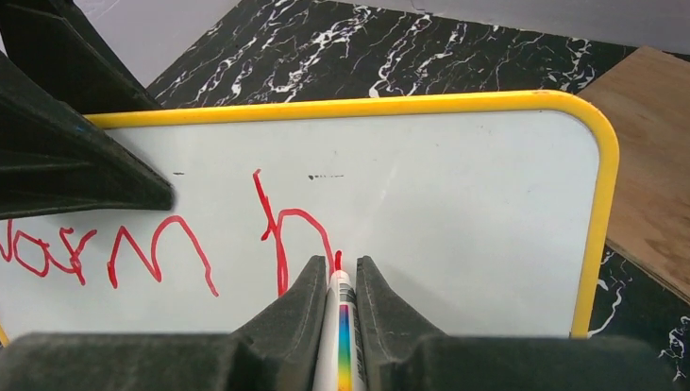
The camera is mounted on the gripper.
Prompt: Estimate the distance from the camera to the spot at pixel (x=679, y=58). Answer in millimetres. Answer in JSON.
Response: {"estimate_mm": 445}

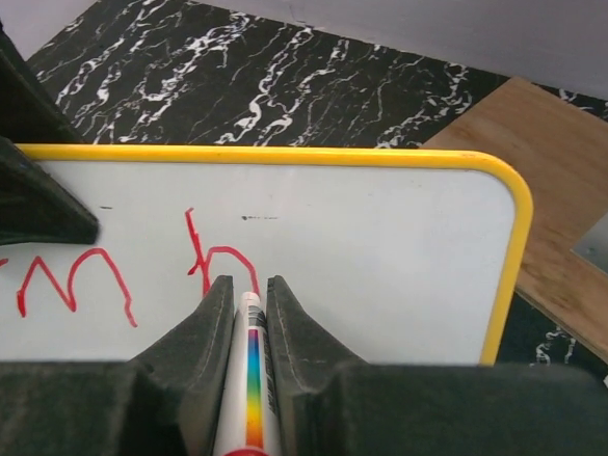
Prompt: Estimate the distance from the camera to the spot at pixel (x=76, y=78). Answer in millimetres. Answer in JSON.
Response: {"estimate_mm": 619}

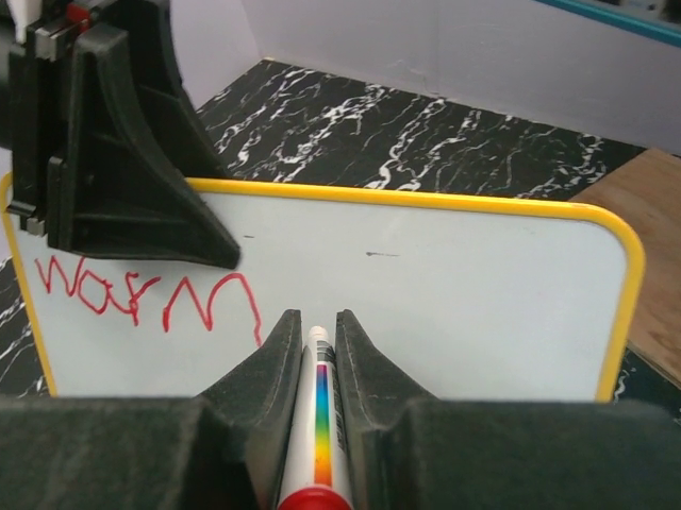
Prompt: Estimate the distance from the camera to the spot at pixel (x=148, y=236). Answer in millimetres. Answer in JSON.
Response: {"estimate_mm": 220}

